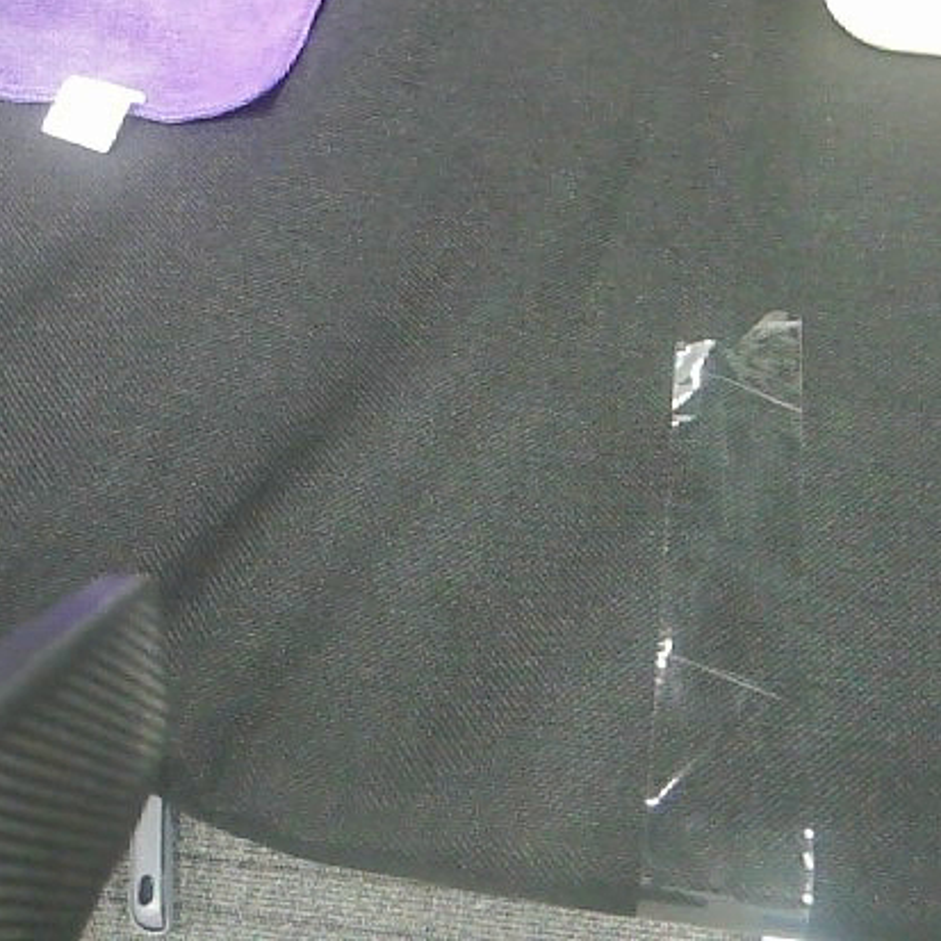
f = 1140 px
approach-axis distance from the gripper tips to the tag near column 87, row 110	35cm.
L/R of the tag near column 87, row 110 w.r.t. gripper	Left.
